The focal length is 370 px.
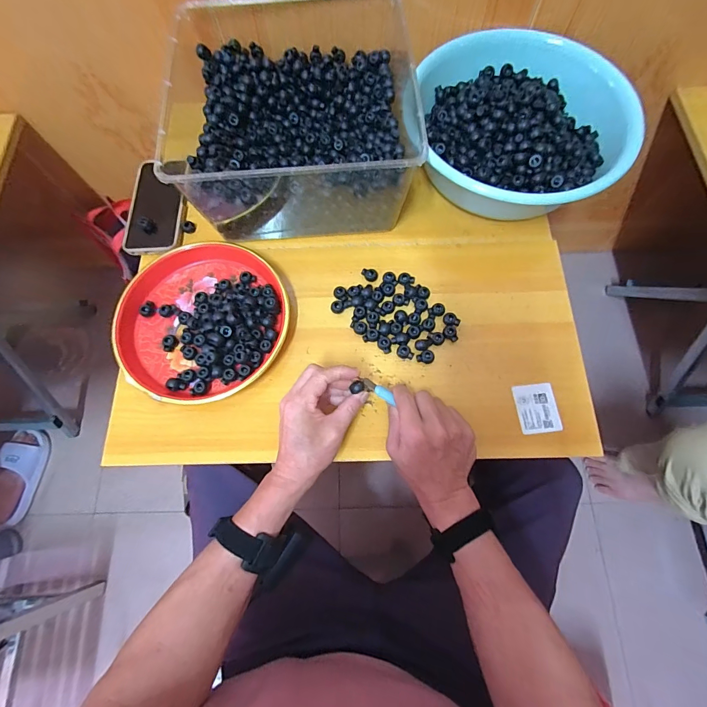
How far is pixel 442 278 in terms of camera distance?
0.497 metres

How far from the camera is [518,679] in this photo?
0.308 meters

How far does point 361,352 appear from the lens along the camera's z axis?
473 mm

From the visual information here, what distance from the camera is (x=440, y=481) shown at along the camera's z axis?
0.388m

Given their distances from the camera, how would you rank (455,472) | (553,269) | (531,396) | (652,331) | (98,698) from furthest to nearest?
(652,331)
(553,269)
(531,396)
(455,472)
(98,698)

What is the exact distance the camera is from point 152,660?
29.4 cm

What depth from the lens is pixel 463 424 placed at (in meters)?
0.402

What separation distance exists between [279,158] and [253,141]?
0.041 m

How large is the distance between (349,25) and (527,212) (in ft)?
1.132

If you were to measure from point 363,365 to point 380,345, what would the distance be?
0.033 meters

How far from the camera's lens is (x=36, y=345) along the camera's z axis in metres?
0.971

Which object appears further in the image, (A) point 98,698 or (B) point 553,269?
(B) point 553,269

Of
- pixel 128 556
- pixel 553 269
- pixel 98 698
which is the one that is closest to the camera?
pixel 98 698

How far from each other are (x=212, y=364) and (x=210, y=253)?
0.164 meters

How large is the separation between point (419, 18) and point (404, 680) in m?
0.787

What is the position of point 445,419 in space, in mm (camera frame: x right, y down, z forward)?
(100, 72, 396)

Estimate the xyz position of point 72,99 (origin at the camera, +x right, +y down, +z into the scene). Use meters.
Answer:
(-0.446, -0.404, 0.581)

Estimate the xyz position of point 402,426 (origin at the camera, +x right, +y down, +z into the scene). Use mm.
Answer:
(53, 79, 394)

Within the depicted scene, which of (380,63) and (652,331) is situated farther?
(652,331)

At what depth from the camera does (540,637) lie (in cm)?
31.8

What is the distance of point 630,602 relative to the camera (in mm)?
764

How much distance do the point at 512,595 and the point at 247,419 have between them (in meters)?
0.333

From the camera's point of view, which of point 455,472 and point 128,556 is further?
point 128,556
